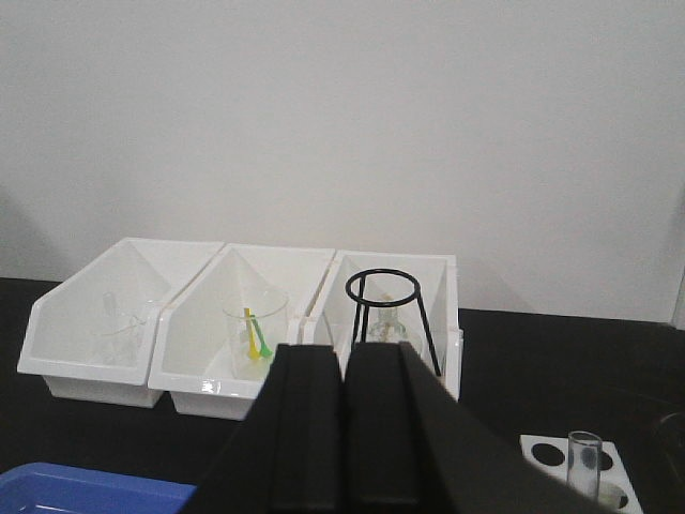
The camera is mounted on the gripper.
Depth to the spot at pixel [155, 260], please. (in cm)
76.5 cm.
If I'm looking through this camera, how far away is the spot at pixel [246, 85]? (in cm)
70.1 cm.
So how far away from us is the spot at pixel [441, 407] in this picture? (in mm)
89 mm.
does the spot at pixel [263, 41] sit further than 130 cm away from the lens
No.
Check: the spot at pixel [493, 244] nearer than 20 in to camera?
No.
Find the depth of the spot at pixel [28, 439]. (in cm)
56.5 cm.
